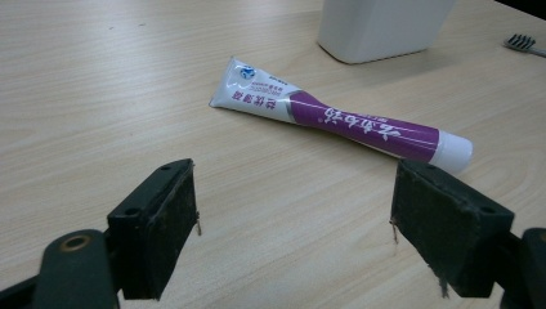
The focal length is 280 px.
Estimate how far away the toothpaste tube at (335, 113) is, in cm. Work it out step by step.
Actual size ≈ 19.2 cm
Edge pixels: (220, 81), (472, 151)
Size in the image = √((472 - 220)² + (151 - 81)²) = 262 px
Depth = focal length × actual size / size in the image = 280 × 19.2 / 262 = 20.5 cm
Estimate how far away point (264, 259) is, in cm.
14.9
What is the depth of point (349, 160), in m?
0.208
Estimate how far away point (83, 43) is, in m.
0.298
